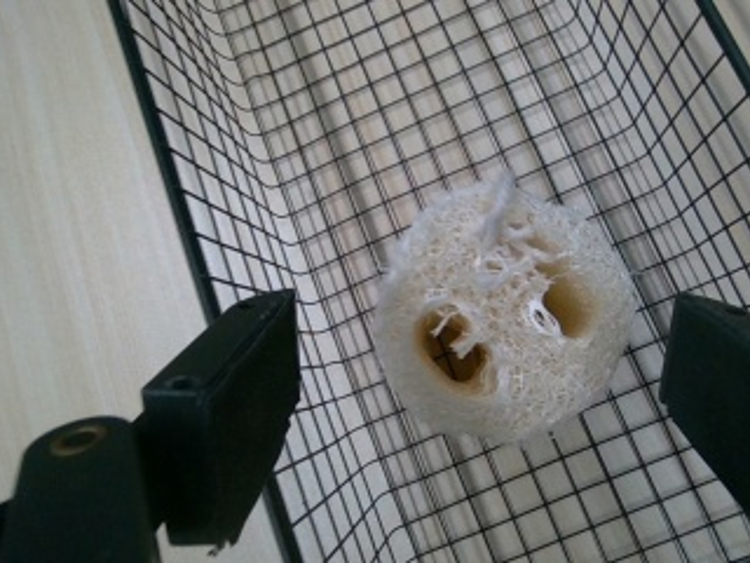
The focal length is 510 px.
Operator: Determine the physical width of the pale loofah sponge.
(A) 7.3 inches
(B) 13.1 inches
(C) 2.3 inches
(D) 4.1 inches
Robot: C
